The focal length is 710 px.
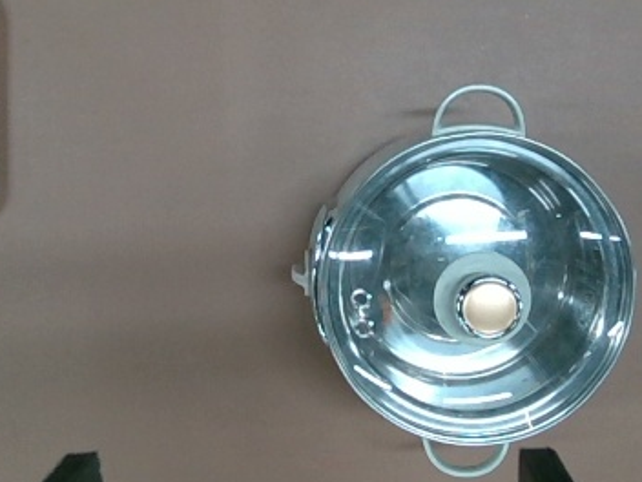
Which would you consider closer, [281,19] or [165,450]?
[281,19]

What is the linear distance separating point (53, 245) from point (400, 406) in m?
0.360

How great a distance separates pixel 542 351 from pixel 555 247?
0.089 meters

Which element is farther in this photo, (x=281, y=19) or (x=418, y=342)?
(x=281, y=19)

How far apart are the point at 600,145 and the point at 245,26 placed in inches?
13.72

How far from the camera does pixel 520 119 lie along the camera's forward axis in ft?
1.957

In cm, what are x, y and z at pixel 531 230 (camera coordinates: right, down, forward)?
(18.3, -0.9, 60.5)

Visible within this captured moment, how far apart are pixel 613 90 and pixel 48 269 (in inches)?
21.93

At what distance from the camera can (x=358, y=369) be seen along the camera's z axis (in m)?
0.549

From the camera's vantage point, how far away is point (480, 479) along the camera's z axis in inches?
27.17

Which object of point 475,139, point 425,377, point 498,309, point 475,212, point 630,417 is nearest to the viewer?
point 498,309

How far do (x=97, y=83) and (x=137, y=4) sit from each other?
8.1cm

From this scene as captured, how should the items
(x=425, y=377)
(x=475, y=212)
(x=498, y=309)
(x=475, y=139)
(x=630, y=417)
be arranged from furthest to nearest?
(x=630, y=417)
(x=475, y=212)
(x=425, y=377)
(x=475, y=139)
(x=498, y=309)

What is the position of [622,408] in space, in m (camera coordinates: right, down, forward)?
(0.292, 0.162, 0.675)

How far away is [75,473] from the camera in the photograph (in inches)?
5.66

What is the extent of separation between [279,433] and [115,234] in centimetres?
24.6

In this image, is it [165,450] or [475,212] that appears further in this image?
[165,450]

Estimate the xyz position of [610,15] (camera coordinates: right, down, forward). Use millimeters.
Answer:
(267, -208, 628)

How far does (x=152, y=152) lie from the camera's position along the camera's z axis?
26.11 inches

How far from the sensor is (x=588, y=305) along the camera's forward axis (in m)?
0.569

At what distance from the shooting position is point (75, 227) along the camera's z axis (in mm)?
676

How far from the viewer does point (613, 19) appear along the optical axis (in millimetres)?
628

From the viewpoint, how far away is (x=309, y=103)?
65.1 cm
